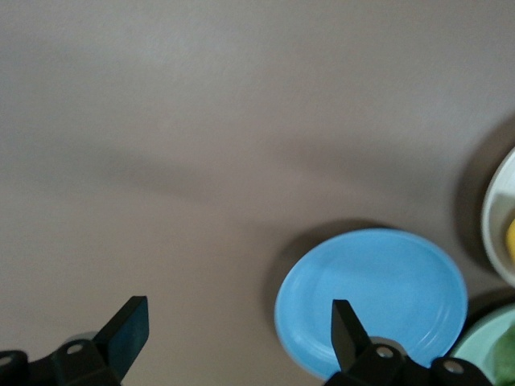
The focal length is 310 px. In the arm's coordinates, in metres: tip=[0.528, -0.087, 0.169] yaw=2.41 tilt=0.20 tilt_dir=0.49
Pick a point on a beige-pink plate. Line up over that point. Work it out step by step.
Beige-pink plate: at (499, 218)
Going straight down, the gripper lands at: (261, 210)
Error right in the picture ≈ 0.235 m
Error up in the picture ≈ -0.003 m
Picture right, in the arm's axes = (cos(yaw), sin(yaw)) = (cos(2.41), sin(2.41)) = (-0.744, 0.668)
Picture up, in the arm's axes = (-sin(yaw), cos(yaw)) = (-0.668, -0.744)
Move = error right · picture right + error up · picture up = 0.235 · (-0.744, 0.668) + (-0.003) · (-0.668, -0.744) = (-0.173, 0.159) m
Goal = tip + move = (0.528, -0.087) + (-0.173, 0.159) = (0.355, 0.072) m
Distance to move = √((-0.173)² + 0.159²) = 0.235 m
Lined up to begin with (within 0.02 m)? 0.235 ≥ 0.02, so no
